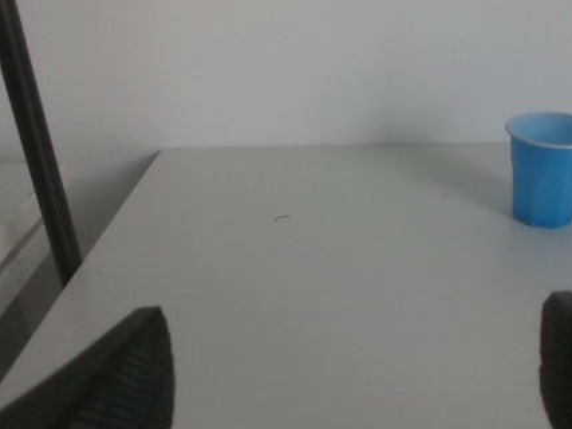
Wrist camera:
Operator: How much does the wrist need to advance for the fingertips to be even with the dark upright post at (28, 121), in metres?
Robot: 0.310
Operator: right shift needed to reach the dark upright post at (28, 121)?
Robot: no
